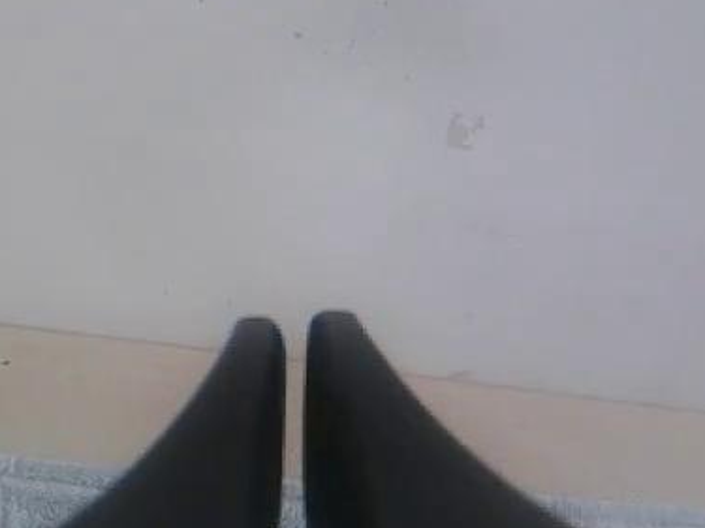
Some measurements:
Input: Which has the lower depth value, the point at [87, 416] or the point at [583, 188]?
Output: point at [87, 416]
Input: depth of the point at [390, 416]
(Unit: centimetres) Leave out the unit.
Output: 9.0
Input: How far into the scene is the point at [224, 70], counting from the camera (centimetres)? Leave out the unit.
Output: 66.8
